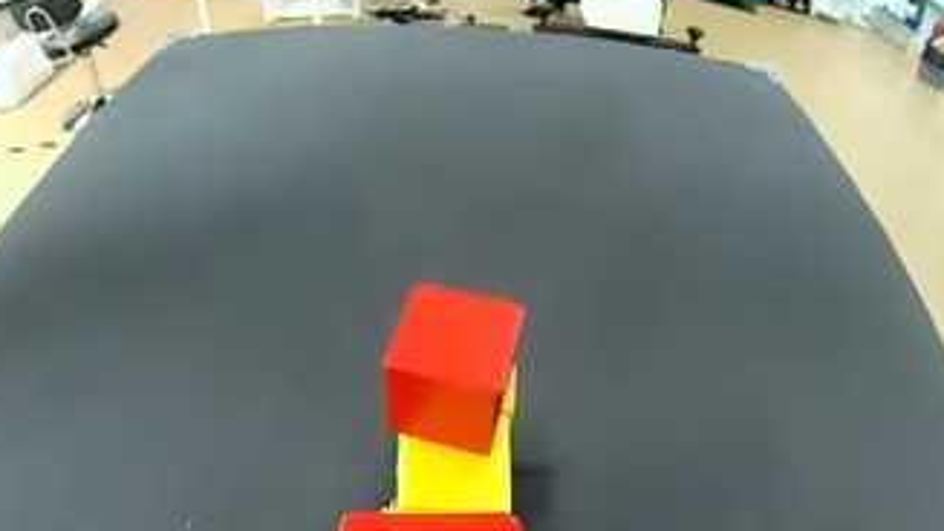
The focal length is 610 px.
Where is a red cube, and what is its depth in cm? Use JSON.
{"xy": [448, 359], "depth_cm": 14.8}
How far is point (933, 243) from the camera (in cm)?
166.0
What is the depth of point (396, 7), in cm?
264.1
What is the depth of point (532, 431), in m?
0.273
